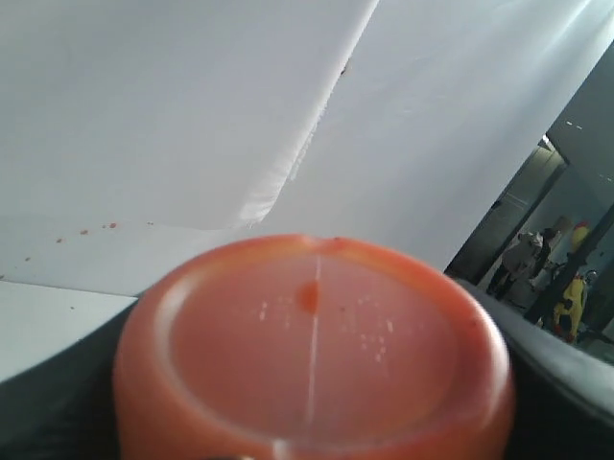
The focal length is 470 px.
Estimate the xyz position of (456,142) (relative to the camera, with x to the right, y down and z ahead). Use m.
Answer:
(0.244, -0.108, 0.770)

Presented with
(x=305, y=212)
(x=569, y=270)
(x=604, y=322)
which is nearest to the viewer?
(x=305, y=212)

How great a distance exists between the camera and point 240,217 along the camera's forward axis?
476mm

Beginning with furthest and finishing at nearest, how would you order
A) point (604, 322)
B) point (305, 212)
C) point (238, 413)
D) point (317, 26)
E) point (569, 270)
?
point (604, 322) → point (569, 270) → point (305, 212) → point (317, 26) → point (238, 413)

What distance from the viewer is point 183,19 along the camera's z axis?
41.4 cm

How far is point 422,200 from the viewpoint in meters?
0.814

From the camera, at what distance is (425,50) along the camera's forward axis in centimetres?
63.5

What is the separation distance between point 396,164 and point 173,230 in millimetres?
355

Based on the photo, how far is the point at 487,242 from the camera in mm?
4326

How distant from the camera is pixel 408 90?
26.05 inches

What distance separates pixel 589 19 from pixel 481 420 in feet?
2.765

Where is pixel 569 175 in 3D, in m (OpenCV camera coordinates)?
(2.275, -0.282, 4.115)

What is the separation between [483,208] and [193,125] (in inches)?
24.56

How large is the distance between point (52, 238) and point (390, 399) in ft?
1.658

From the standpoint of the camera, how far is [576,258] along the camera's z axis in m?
1.286

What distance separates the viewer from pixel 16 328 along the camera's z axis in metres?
0.455

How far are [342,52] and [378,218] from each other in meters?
0.373

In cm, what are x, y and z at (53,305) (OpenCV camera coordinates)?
(-27.3, 10.5, 51.5)

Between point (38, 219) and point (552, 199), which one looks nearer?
point (38, 219)

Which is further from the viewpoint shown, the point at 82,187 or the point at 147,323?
the point at 82,187

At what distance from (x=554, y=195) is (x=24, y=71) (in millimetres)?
4466

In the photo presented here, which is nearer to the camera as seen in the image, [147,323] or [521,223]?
[147,323]

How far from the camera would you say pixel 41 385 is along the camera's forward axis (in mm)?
74
